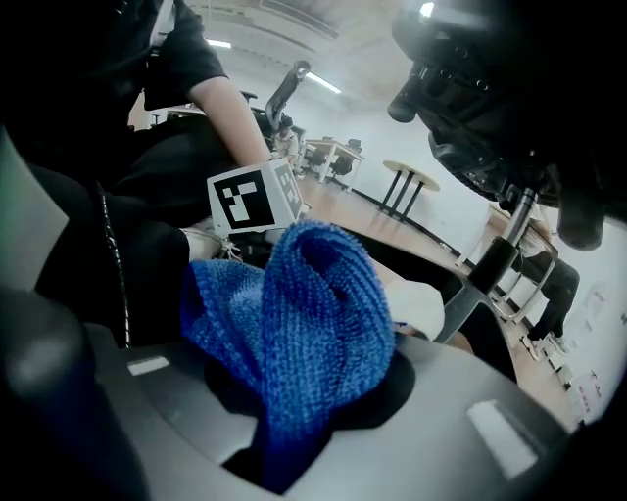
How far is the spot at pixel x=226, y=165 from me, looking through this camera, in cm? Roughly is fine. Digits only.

22

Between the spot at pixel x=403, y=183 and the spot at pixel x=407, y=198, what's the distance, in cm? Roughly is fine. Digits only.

26

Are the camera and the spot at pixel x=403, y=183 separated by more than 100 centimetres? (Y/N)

Y

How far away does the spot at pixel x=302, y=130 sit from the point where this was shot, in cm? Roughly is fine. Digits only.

357

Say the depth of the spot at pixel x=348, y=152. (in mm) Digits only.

2367

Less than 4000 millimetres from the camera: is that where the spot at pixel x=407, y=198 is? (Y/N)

Y

